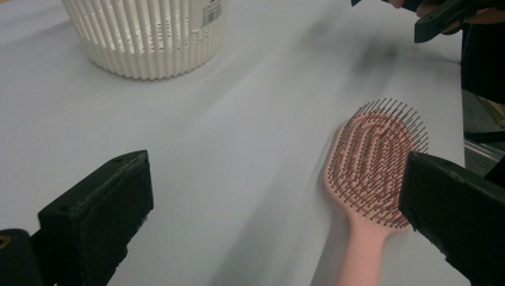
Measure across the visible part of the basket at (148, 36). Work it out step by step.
Physical span ≈ 12.9 cm
Edges: (81, 39), (222, 39)
Apparent span = 222 - 81 = 141 px
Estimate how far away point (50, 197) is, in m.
0.167
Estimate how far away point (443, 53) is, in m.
0.385
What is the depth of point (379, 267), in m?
0.148
